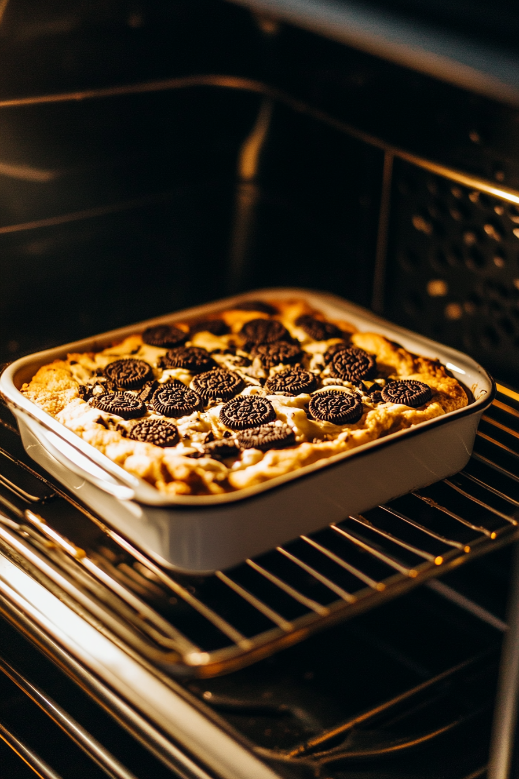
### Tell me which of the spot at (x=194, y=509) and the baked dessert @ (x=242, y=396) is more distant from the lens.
baked dessert @ (x=242, y=396)

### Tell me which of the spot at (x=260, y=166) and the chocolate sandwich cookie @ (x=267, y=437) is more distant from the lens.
spot at (x=260, y=166)

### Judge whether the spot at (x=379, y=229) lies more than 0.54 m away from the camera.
Yes

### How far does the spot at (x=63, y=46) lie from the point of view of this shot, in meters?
0.972

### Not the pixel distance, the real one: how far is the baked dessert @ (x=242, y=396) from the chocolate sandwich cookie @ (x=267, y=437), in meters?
0.078

